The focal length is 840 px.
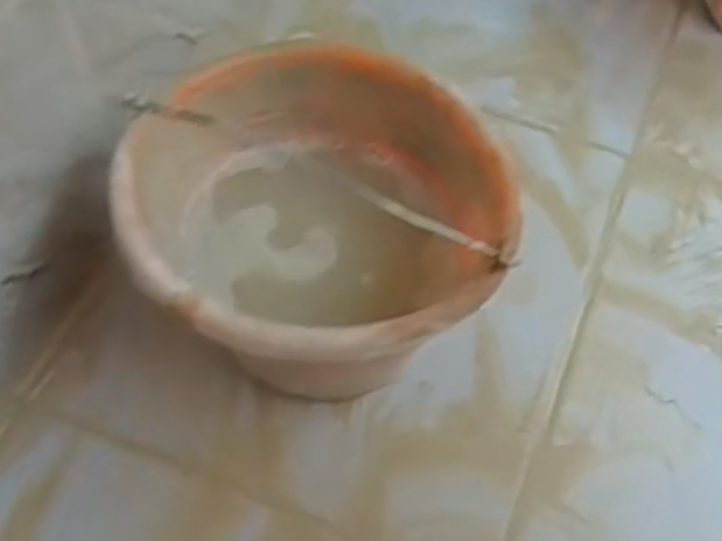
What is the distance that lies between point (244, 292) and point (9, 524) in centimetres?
22.2

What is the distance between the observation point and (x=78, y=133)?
1.934ft

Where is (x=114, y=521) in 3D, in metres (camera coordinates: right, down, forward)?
(-0.166, 0.171, 0.563)

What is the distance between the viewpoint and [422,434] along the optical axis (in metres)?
0.59

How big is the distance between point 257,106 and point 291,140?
1.34 inches

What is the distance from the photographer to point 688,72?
30.54 inches

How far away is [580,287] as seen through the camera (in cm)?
65.8

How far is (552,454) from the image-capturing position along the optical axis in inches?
22.98

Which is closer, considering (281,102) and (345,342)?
(345,342)

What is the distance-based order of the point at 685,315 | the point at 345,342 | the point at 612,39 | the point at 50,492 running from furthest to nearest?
the point at 612,39, the point at 685,315, the point at 50,492, the point at 345,342

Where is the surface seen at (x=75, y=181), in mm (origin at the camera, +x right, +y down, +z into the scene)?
(-199, -61, 599)

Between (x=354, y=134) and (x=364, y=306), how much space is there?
0.417 ft

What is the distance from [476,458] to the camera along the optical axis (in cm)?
58.1

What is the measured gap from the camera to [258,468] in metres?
0.57

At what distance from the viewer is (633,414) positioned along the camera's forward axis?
1.964 feet

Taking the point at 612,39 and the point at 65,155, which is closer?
the point at 65,155

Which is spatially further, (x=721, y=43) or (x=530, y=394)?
(x=721, y=43)

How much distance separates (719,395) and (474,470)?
19.3cm

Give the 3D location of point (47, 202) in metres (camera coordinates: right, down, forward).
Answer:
(-0.211, -0.045, 0.578)

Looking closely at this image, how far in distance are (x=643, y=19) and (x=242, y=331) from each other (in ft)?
1.81

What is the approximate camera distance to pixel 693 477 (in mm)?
573

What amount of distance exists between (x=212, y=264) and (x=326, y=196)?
3.71 inches

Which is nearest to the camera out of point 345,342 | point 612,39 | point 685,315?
point 345,342
